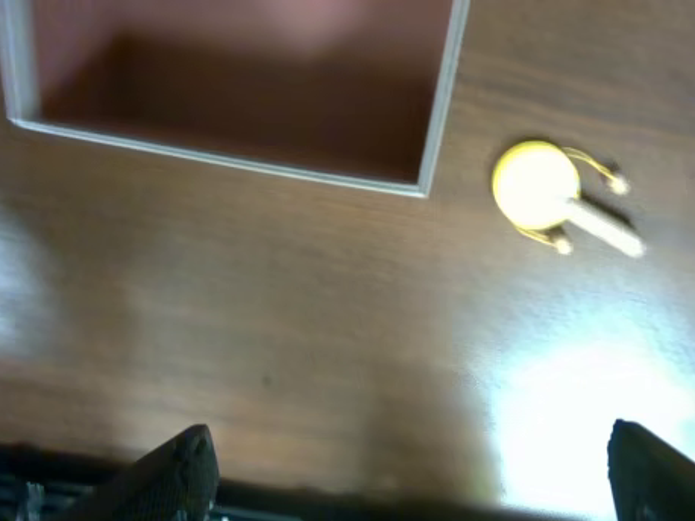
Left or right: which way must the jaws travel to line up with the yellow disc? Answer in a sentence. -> Compared with the jaws, the yellow disc is off to the right.
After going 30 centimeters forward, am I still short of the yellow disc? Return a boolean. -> false
